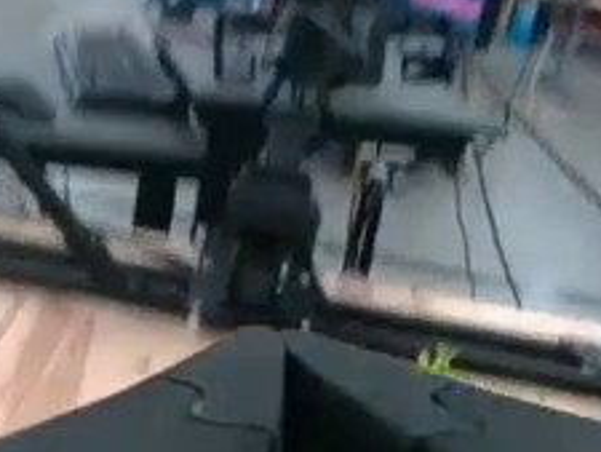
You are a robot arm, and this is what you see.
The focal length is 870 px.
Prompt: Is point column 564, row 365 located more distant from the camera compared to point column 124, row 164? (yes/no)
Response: no

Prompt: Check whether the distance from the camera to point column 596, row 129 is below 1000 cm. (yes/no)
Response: yes

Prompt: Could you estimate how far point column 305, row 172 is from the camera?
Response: roughly 85.8 cm

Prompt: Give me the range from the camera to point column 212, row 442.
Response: roughly 6.0 cm

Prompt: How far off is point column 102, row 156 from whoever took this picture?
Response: roughly 111.7 cm

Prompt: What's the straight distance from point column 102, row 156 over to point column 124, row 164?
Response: roughly 3.2 cm

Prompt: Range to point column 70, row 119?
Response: roughly 115.1 cm

